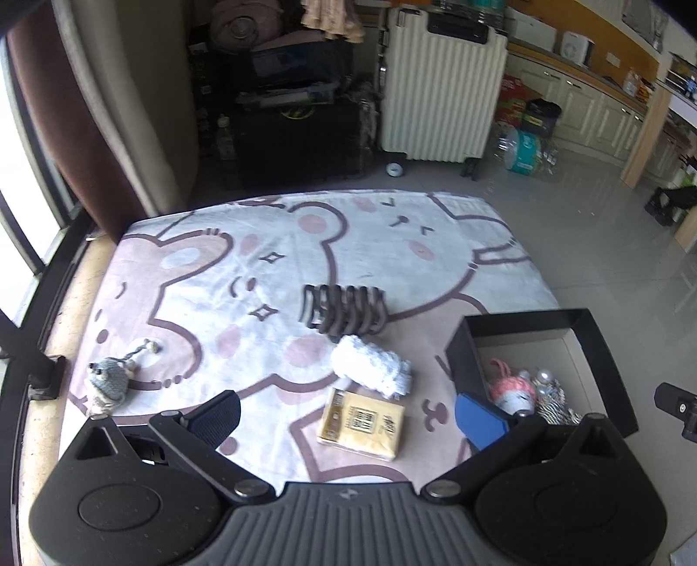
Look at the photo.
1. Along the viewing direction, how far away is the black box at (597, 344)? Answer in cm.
Approximately 32.3 cm.
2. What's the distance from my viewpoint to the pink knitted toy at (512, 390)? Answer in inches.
I'd say 11.4 in.
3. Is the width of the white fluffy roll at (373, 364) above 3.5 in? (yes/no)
no
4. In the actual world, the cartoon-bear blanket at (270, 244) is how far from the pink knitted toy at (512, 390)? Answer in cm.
I get 38.6 cm.
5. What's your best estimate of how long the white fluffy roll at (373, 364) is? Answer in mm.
Approximately 88 mm.
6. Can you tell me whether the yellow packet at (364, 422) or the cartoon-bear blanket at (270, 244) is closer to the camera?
The nearer one is the yellow packet.
